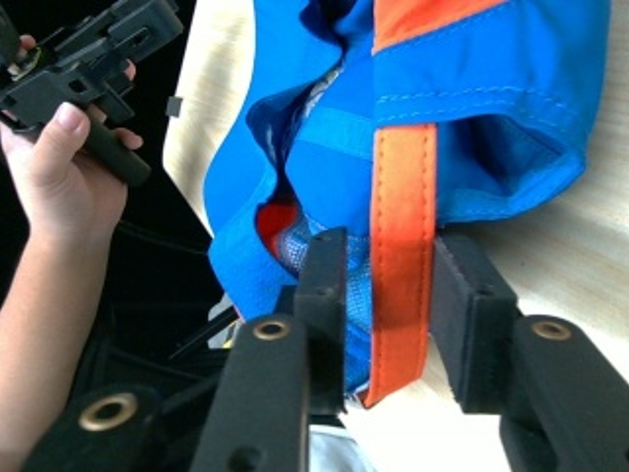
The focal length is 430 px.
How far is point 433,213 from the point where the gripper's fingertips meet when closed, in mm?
23

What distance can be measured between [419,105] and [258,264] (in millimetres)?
106

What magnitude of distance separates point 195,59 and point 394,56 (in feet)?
1.241

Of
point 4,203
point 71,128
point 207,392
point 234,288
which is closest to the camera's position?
point 207,392

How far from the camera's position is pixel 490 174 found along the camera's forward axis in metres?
0.107

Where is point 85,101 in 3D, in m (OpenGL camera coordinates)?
(-0.144, 0.086, -0.283)

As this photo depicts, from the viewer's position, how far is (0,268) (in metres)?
1.096

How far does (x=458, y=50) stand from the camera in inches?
3.42

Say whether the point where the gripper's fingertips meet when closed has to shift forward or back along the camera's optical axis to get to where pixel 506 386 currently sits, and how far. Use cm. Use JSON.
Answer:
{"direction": "back", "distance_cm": 4.1}

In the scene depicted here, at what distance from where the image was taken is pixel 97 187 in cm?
34.7

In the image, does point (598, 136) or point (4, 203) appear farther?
point (4, 203)

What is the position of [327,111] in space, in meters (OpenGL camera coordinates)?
(0.004, 0.041, -0.142)

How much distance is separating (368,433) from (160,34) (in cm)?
26.8

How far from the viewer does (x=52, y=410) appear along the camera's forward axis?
15.07 inches

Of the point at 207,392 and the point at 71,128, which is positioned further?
the point at 71,128

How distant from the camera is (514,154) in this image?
0.099 metres

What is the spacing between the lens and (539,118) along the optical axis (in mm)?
80

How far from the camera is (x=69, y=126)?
286mm

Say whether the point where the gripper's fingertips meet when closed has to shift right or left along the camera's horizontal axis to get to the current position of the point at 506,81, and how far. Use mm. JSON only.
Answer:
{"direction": "right", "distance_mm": 20}

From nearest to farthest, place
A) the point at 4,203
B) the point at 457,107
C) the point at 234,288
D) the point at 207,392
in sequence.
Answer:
the point at 207,392 < the point at 457,107 < the point at 234,288 < the point at 4,203

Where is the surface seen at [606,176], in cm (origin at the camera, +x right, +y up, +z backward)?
(7.6, 1.6, -10.4)

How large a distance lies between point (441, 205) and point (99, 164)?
32.1cm

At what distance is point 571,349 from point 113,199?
36.4cm

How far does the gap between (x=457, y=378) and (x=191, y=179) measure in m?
0.352

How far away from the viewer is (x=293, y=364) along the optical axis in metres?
0.061

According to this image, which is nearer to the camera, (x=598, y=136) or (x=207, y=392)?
(x=207, y=392)

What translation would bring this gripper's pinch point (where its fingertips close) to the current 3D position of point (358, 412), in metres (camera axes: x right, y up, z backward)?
(0.000, -0.067, -0.065)
